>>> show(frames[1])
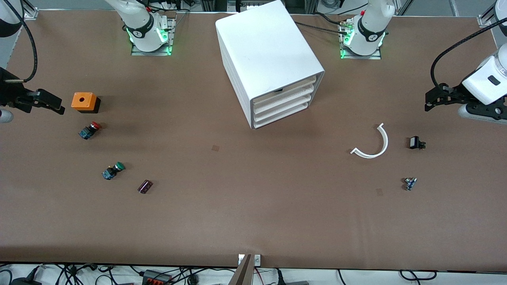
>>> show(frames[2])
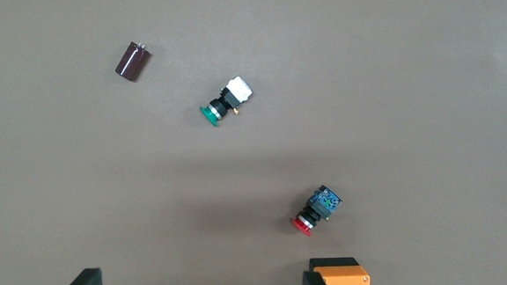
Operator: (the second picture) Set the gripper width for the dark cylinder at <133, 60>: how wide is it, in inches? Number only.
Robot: 1.4
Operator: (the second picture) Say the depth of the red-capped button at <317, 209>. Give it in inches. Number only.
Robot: 20.6
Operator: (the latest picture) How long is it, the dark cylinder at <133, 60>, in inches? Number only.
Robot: 2.1
